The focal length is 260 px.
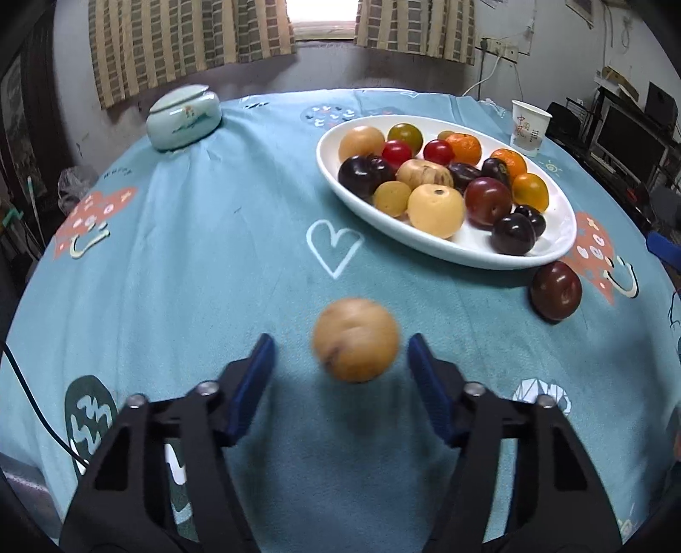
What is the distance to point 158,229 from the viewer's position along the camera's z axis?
19.3cm

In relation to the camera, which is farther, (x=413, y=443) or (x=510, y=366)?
(x=510, y=366)

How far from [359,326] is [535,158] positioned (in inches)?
16.91

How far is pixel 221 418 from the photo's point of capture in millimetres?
62

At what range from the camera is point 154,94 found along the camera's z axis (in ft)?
2.282

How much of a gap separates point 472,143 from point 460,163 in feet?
0.175

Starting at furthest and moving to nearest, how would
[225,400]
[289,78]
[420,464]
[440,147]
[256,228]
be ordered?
[289,78] → [440,147] → [256,228] → [420,464] → [225,400]

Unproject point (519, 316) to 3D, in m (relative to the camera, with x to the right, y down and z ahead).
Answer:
(0.117, 0.031, 0.141)

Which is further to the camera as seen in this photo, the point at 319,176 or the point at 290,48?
the point at 290,48

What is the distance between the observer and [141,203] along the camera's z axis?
8.81 inches

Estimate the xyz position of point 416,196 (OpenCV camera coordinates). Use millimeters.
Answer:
(48, -46, 157)

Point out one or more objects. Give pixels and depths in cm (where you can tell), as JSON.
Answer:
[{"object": "dark red plum", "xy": [556, 290], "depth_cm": 12.2}, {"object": "tan round fruit", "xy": [355, 339], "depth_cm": 10.3}, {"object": "pale green lidded jar", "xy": [183, 116], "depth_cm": 29.2}, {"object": "black cable", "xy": [36, 408]}, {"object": "white oval plate", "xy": [330, 146], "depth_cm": 22.4}, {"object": "paper cup", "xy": [529, 127], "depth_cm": 28.5}]

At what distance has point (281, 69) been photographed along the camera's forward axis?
0.763 m

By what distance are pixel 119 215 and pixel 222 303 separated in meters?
0.207

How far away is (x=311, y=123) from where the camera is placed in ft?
1.117

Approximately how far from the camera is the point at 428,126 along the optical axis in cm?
28.7

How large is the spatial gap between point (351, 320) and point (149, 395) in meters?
0.122

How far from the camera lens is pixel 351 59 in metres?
0.761
